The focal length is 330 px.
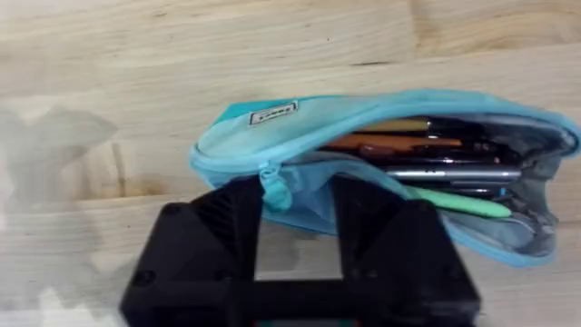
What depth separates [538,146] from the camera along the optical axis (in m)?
0.21

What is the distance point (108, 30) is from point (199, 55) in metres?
0.08

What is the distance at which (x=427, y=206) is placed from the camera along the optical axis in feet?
0.46

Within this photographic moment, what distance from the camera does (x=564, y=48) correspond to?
9.66 inches

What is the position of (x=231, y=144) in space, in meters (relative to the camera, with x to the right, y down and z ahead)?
(-0.040, -0.009, 0.207)

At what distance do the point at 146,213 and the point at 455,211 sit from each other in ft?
0.77

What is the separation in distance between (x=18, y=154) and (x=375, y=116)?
29.7 cm

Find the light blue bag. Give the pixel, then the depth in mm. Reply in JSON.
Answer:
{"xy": [364, 114], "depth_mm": 177}

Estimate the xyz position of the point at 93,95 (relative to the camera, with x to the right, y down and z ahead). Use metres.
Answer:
(-0.167, -0.052, 0.275)

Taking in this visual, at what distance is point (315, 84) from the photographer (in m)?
0.26

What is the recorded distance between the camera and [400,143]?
0.734ft

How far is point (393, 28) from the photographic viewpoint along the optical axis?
25.5cm

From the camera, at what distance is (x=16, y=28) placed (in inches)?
11.01

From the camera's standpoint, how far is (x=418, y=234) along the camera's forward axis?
0.12 meters

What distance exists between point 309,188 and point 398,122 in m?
0.08

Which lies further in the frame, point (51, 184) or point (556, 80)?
point (51, 184)

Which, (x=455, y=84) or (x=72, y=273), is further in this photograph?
(x=72, y=273)
